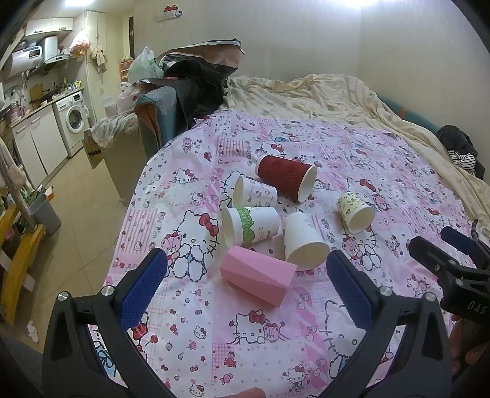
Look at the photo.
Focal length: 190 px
In this photo, of the pink faceted cup at pixel [256, 280] and the dark red ribbed cup at pixel [286, 177], the one closer to the camera is the pink faceted cup.
To fit around the plain white cup at pixel [303, 240], the fingers should spread 60 millimetres.
The distance from the camera to the pink Hello Kitty cloth is 197 millimetres.
Between the yellow patterned cup at pixel [355, 212] and the plain white cup at pixel [303, 240], the one closer to the camera is the plain white cup.
